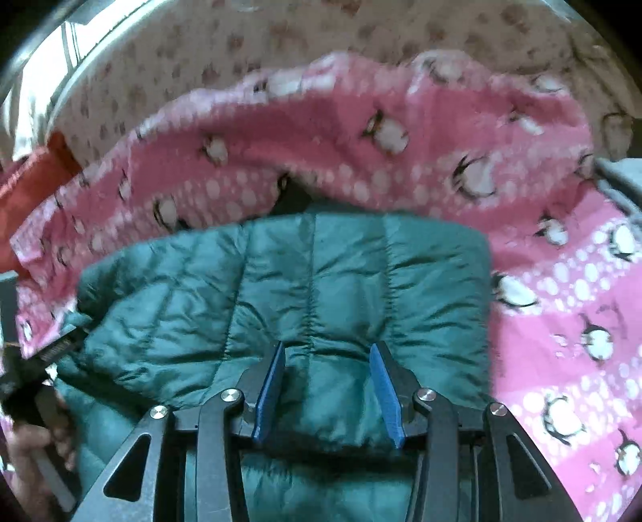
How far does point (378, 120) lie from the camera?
0.203 m

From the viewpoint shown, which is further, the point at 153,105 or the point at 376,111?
the point at 153,105

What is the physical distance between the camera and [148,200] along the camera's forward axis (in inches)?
10.77

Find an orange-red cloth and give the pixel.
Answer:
(24, 181)

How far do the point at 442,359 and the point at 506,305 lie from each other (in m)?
0.137

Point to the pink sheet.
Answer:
(562, 321)

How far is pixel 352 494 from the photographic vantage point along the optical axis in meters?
0.086

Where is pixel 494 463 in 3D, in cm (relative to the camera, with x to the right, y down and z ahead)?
(4.7, 4.9, 4.2)

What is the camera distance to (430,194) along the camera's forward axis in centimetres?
22.7

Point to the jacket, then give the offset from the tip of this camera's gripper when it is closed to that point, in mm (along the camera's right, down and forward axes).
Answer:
(201, 289), offset (-78, -33, 15)

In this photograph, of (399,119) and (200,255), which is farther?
(399,119)

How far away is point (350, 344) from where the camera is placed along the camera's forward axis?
121 mm

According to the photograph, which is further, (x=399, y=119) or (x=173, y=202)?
(x=173, y=202)

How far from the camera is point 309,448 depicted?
93mm

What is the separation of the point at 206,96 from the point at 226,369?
0.911 ft

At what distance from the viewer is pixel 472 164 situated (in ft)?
0.665

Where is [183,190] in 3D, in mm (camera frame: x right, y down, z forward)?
(-176, -119, 263)

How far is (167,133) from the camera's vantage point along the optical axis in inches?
8.57

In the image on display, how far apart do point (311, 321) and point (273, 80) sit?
0.785 feet

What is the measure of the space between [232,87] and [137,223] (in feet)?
0.770
